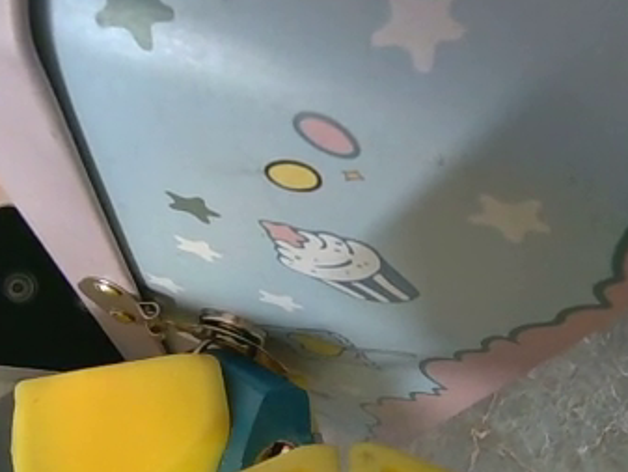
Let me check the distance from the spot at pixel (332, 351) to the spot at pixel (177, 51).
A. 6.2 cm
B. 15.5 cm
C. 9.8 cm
A
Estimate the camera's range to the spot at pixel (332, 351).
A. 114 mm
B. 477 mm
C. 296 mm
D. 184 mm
A
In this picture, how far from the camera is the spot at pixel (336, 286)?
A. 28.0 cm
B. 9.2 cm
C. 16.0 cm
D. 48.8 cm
B
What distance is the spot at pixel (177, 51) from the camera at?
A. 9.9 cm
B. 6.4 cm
B
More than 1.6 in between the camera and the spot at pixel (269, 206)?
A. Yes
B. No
A
